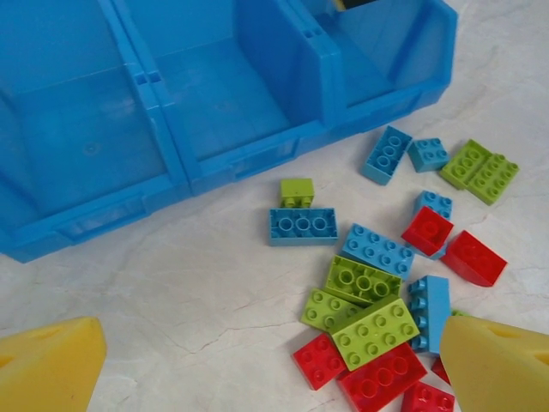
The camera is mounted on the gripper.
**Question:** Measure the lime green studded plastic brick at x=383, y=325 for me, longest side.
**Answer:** about 6.3cm

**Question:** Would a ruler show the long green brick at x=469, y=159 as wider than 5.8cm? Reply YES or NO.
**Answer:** NO

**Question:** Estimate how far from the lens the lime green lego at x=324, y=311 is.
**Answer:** about 29.3cm

